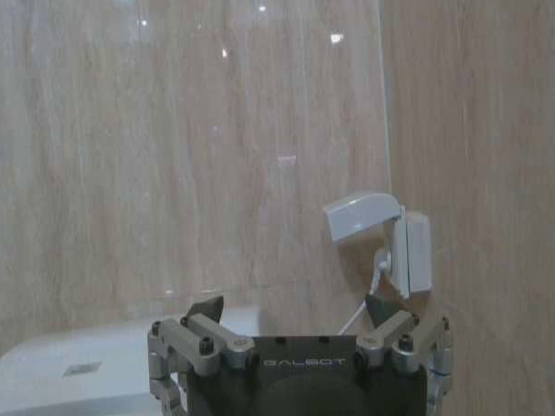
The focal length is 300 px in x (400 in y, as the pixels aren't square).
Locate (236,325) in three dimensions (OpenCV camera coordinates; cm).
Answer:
(-6.4, 13.6, 45.6)

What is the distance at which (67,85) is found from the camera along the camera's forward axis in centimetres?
62.7

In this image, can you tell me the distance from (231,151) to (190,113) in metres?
0.104

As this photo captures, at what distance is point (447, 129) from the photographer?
39.6 cm

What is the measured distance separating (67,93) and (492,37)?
0.741 meters

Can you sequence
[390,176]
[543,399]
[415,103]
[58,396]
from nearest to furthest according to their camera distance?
[543,399], [58,396], [415,103], [390,176]

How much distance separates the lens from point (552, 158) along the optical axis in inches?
9.48

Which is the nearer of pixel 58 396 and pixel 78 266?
pixel 58 396

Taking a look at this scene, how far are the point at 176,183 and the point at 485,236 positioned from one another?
53.8cm

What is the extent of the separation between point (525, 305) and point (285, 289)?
402 mm

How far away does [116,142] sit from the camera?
62.4 cm

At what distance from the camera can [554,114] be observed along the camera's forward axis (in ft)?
0.775

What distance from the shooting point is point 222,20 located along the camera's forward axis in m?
0.621

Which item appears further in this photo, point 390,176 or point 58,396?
point 390,176

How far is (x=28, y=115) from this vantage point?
0.629 metres

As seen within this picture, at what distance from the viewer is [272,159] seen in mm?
615

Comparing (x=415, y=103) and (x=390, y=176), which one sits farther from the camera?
(x=390, y=176)

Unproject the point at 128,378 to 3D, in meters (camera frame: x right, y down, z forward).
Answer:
(-0.170, 0.146, 0.336)

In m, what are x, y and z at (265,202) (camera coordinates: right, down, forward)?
(-0.025, -0.009, 0.614)

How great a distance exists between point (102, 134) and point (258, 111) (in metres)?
0.328

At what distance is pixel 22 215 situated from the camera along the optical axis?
2.065 feet

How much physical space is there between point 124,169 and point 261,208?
0.294 meters

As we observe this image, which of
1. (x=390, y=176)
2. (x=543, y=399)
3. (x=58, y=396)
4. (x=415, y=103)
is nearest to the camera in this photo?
(x=543, y=399)
